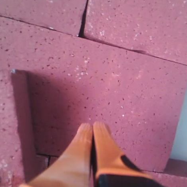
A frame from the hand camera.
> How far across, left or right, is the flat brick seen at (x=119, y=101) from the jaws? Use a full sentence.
The lateral shift required before the jaws line up with the flat brick seen at (x=119, y=101) is 3 cm right.
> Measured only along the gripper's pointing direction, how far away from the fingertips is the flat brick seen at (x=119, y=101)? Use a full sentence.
The gripper's remaining advance to be level with the flat brick seen at (x=119, y=101) is 8 cm.
